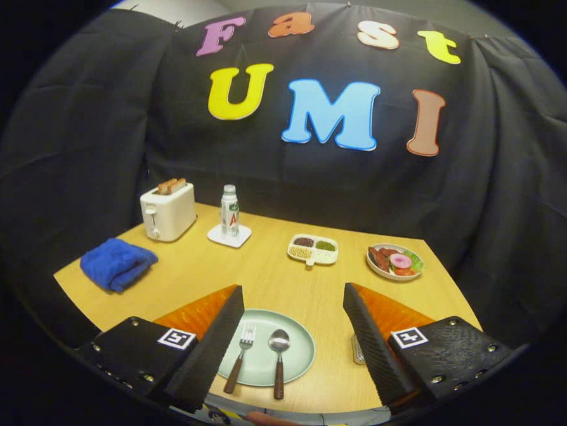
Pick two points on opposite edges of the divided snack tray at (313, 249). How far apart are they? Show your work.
True size ~ 16.2 cm
Edges: (287, 247), (337, 255)
Apparent size = sqrt((337 - 287)**2 + (255 - 247)**2) = 51 px
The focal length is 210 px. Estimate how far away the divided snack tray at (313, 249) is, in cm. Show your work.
Distance = focal length * true size / apparent size = 210 * 16.2 / 51 = 66.7 cm
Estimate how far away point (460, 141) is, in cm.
63.3
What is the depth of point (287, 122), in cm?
79.1
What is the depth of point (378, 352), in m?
0.062
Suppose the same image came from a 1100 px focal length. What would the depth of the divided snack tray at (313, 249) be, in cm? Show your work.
Distance = focal length * true size / apparent size = 1100 * 16.2 / 51 = 349.4 cm
